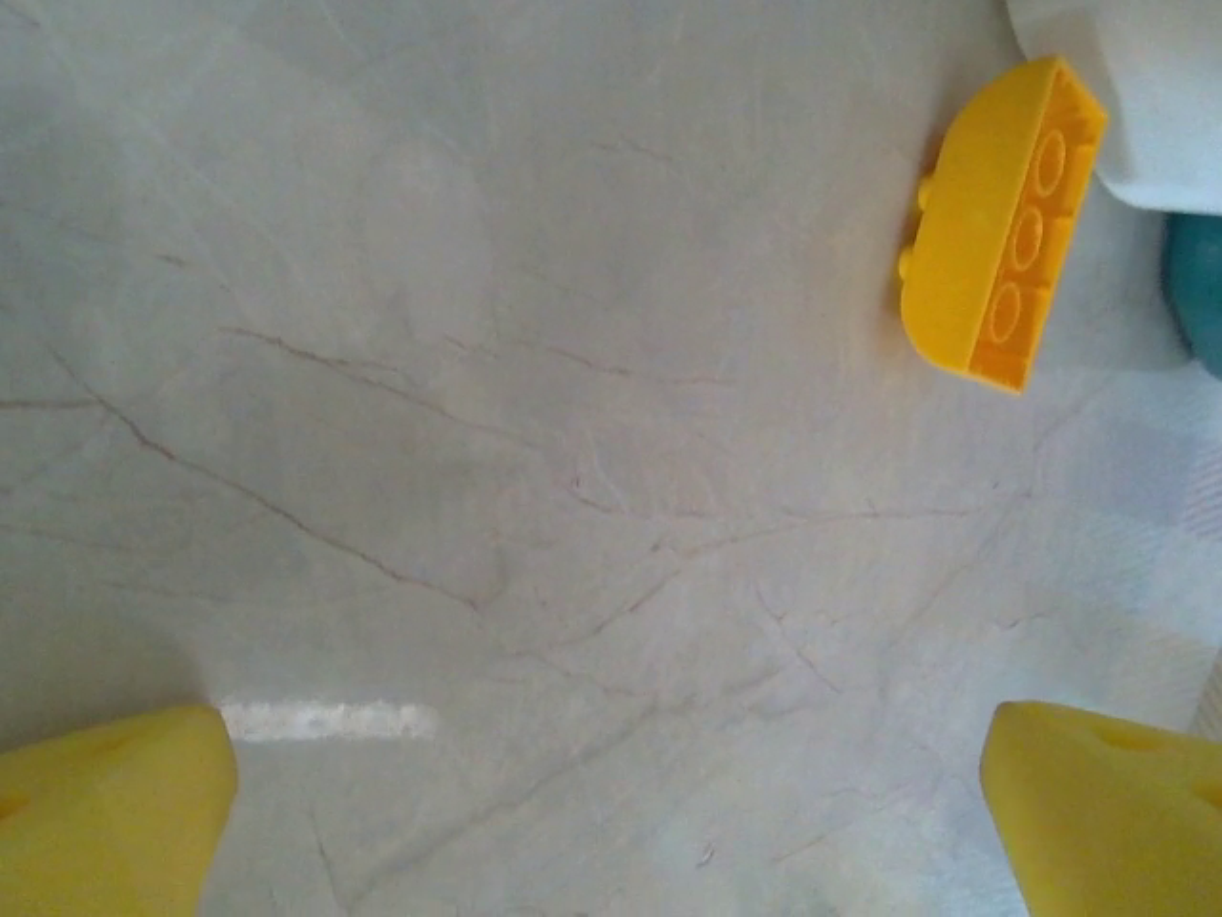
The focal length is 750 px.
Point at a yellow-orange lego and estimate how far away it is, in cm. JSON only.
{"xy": [999, 201], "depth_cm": 14.9}
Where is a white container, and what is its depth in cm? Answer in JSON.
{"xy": [1148, 56], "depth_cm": 15.0}
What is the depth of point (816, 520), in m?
0.174
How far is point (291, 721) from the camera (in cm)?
10.4
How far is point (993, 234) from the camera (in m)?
0.150
